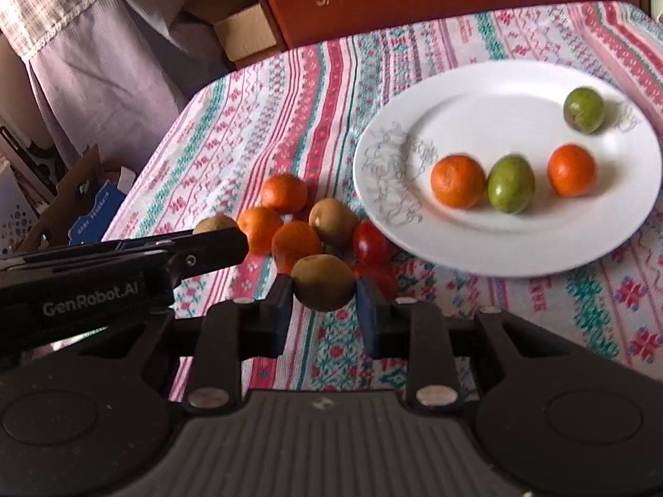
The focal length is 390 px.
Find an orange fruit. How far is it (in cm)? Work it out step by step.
Location: (458, 179)
Endpoints: (458, 154), (458, 208)
Span in the image = 208 - 154 = 54 px
Real span: about 2.9 cm
Distance = focal length * real span / span in the image = 390 * 2.9 / 54 = 20.9 cm
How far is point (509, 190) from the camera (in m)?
0.18
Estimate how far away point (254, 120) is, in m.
0.39
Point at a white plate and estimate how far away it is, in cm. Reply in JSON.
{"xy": [484, 110], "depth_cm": 26.6}
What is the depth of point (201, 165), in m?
0.36
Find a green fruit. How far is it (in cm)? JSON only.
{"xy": [510, 183], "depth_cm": 18.3}
